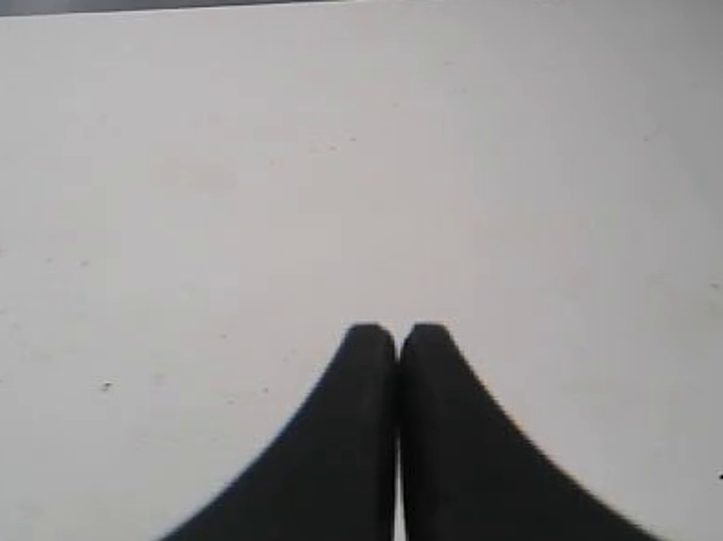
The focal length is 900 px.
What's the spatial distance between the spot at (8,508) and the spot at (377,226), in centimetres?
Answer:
20.4cm.
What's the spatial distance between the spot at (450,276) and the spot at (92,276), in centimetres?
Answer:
16.8cm.
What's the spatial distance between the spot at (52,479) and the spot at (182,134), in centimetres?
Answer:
24.4cm.
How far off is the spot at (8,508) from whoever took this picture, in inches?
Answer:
13.1in.
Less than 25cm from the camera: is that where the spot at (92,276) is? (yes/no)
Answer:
No.
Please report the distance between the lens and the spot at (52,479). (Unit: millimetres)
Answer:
341mm.
